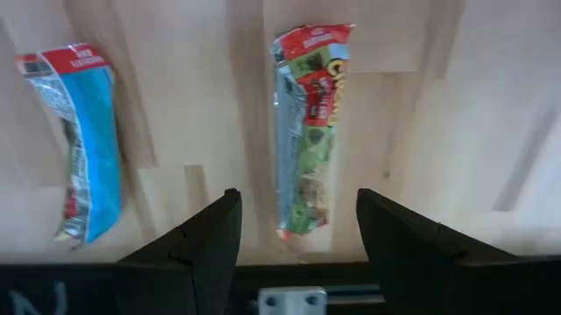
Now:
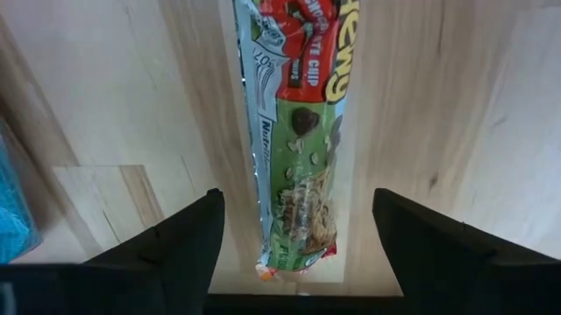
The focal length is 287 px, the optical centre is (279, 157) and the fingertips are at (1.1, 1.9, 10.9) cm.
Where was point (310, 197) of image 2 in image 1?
[317, 180]
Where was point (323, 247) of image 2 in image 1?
[321, 216]
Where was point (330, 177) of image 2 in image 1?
[327, 168]
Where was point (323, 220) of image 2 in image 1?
[321, 199]
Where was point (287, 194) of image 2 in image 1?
[304, 176]
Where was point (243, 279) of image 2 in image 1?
[261, 252]
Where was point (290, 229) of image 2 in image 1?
[305, 200]
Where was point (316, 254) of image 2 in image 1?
[316, 221]
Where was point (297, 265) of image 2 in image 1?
[304, 227]
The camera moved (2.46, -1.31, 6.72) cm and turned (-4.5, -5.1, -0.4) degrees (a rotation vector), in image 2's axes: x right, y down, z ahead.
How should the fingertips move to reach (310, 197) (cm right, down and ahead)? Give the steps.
Match in image 1: (317, 180)
Lens distortion: small
With the camera's turn undone = (317, 180) rotated by (4.5, 5.1, 0.4) degrees = (343, 158)
Disparity in y = 158 − 197 = -39 px
Pixels from centre = 158 − 157 = 1 px
Depth = (focal length × move down − pixels from centre × move ahead) / disparity = (287 × (-1.31) − 1 × 6.72) / (-39) = (-375.97 − 6.72) / (-39) = -382.69 / (-39) = 9.8 cm
Right of the camera = (x − centre x) × depth / focal length = (310 − 279) × 9.8 / 287 = 1.1 cm
Down from the camera = (y − centre y) × depth / focal length = (197 − 157) × 9.8 / 287 = 1.4 cm
From the fingertips = (right, down, depth) − fingertips = (1.1, 1.4, 9.8) − (1.1, 1.9, 10.9) = (0.0, -0.5, -1.1) cm
Would closing now pinch that exact spot? yes
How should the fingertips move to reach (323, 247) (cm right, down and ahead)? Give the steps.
Match in image 1: (321, 216)
Lens distortion: small
With the camera's turn undone = (321, 216) rotated by (4.5, 5.1, 0.4) degrees = (346, 194)
Disparity in y = 194 − 247 = -53 px
Pixels from centre = 194 − 157 = 37 px
Depth = (focal length × move down − pixels from centre × move ahead) / disparity = (287 × (-1.31) − 37 × 6.72) / (-53) = (-375.97 − 248.64) / (-53) = -624.61 / (-53) = 11.8 cm
Right of the camera = (x − centre x) × depth / focal length = (323 − 279) × 11.8 / 287 = 1.8 cm
Down from the camera = (y − centre y) × depth / focal length = (247 − 157) × 11.8 / 287 = 3.7 cm
From the fingertips = (right, down, depth) − fingertips = (1.8, 3.7, 11.8) − (1.1, 1.9, 10.9) = (0.7, 1.8, 0.9) cm
Would closing now pinch that exact spot? no
